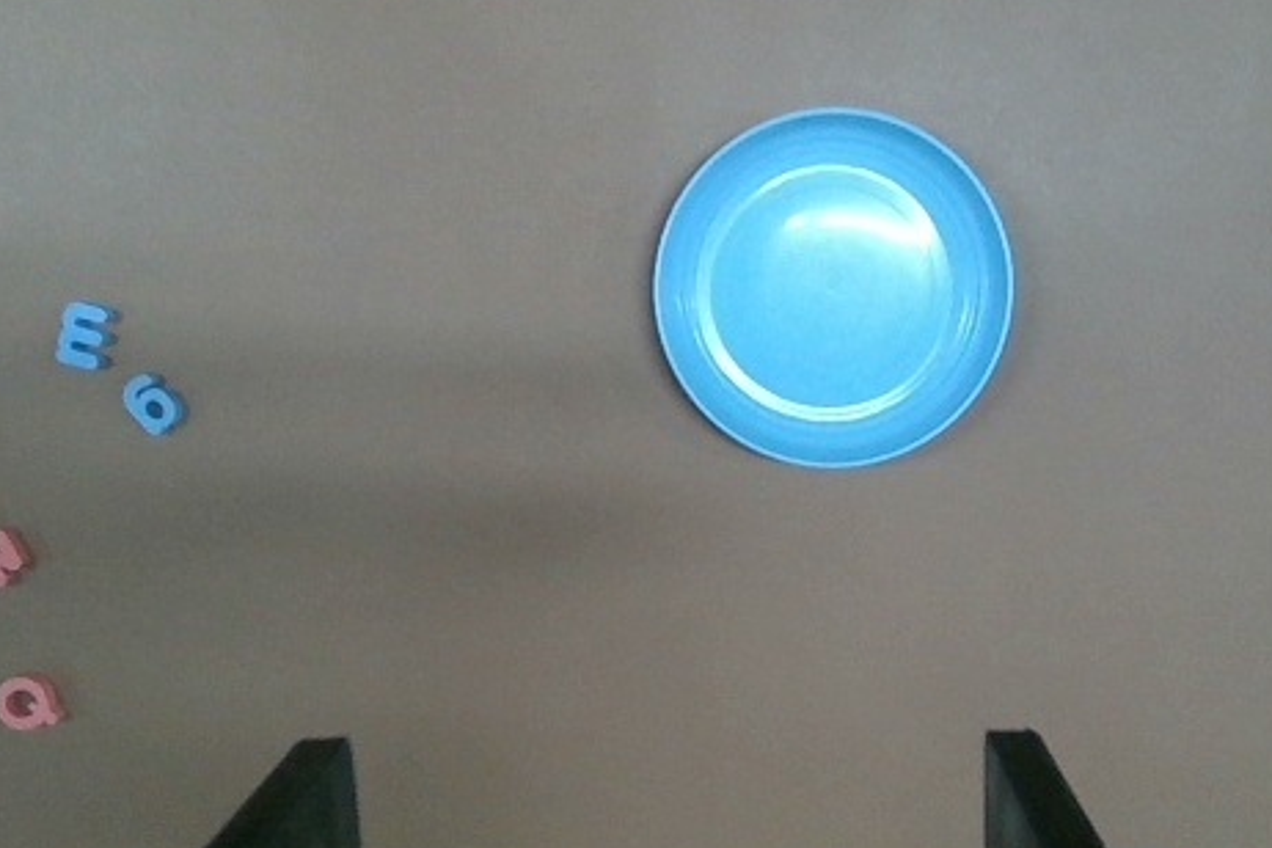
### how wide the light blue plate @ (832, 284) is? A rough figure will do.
198 mm.

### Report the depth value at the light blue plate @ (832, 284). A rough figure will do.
607 mm.

